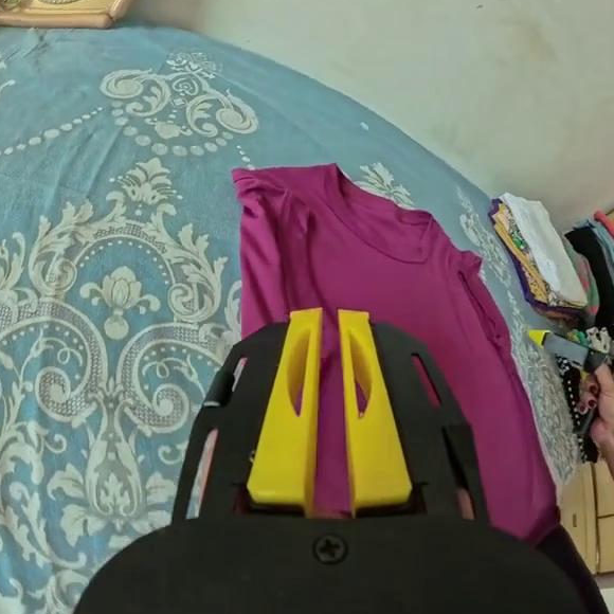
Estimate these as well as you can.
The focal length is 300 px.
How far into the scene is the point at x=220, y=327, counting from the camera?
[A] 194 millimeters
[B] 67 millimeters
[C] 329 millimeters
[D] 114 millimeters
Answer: [C] 329 millimeters
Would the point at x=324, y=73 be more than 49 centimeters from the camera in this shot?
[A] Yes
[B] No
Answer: [A] Yes
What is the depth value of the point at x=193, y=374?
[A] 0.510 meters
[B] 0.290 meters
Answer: [B] 0.290 meters
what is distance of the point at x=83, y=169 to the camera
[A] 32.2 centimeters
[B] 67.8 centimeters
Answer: [A] 32.2 centimeters
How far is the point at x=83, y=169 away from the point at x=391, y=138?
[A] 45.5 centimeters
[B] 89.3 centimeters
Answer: [B] 89.3 centimeters
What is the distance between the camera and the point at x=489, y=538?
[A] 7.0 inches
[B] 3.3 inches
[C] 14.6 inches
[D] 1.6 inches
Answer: [D] 1.6 inches
